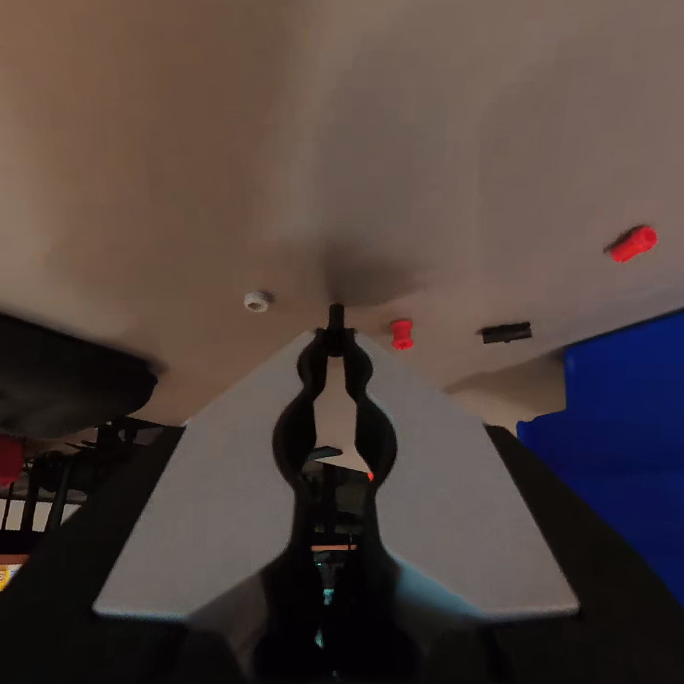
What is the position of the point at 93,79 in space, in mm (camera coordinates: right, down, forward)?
(-42, -44, 88)

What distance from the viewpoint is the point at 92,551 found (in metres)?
0.069

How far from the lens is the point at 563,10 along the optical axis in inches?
3.10

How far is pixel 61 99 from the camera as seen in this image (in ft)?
0.300

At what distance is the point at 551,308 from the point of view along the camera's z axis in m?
0.162

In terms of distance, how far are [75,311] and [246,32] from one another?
0.115 m

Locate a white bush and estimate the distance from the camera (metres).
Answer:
[258, 301], 0.151 metres

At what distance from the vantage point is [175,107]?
0.093 meters

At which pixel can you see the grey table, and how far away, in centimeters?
(325, 52), 8.4 centimeters

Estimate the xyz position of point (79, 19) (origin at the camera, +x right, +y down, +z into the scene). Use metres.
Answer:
(-0.040, -0.048, 0.079)

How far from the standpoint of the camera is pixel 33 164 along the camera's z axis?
104 millimetres

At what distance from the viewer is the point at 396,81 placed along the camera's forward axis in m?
0.089

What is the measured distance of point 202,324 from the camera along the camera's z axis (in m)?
0.170

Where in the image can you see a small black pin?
(335, 317)
